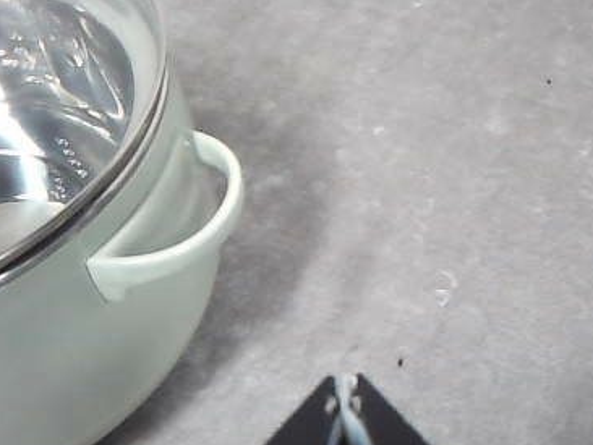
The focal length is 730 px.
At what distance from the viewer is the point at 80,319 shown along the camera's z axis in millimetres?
266

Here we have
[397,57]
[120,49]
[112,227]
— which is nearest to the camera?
[112,227]

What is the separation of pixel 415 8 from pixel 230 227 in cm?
33.3

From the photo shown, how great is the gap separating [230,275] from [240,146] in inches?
3.91

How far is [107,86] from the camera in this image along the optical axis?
36.5 cm

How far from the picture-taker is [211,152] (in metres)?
0.29

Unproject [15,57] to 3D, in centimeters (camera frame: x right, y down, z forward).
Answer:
(-14.1, -8.3, 38.6)

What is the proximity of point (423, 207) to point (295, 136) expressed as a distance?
9.8 cm

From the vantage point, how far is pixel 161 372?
32.3 cm

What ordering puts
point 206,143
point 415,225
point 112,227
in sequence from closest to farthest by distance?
1. point 112,227
2. point 206,143
3. point 415,225

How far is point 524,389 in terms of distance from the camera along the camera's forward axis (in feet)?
1.11

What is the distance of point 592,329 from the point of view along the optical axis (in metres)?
0.35

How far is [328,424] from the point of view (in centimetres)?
10.6

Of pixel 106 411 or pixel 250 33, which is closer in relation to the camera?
pixel 106 411

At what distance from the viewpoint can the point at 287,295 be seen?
1.263 feet

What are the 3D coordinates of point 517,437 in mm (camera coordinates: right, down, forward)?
(100, 98, 323)

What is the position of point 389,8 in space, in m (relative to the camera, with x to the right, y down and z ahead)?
(0.069, -0.157, 0.541)

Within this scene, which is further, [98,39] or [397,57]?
[397,57]

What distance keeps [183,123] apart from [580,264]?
0.22 meters

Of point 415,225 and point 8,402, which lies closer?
point 8,402

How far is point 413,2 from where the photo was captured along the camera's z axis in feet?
1.78

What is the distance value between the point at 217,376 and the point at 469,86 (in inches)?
10.07

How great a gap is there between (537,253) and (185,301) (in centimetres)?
19.3
